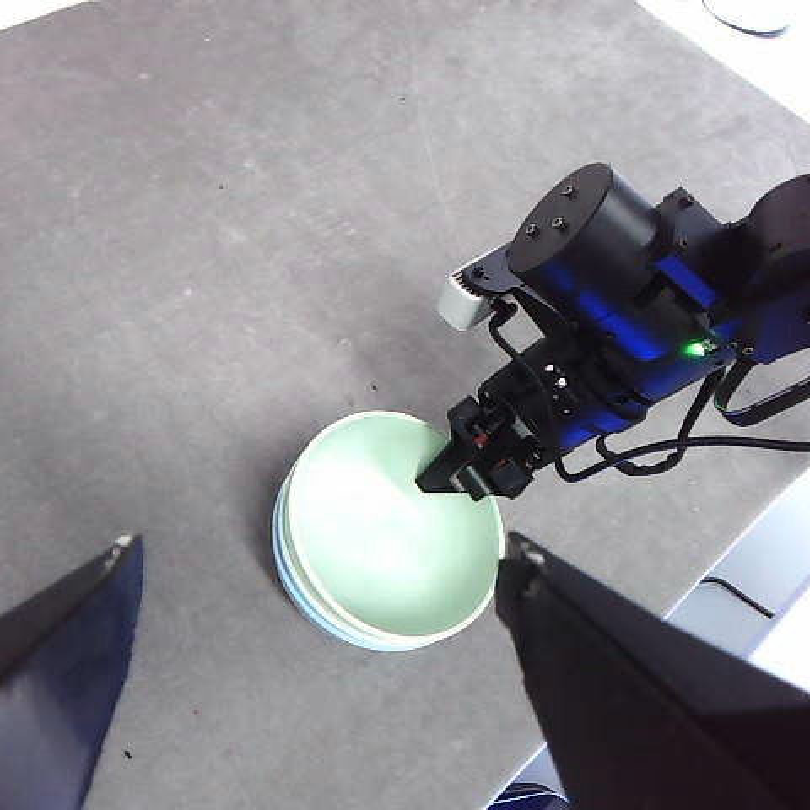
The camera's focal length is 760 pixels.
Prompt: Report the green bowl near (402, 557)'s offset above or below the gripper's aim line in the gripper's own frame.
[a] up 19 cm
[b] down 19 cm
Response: b

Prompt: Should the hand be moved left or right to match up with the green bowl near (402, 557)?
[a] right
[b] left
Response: a

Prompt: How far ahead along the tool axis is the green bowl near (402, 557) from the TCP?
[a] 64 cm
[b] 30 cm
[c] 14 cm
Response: b

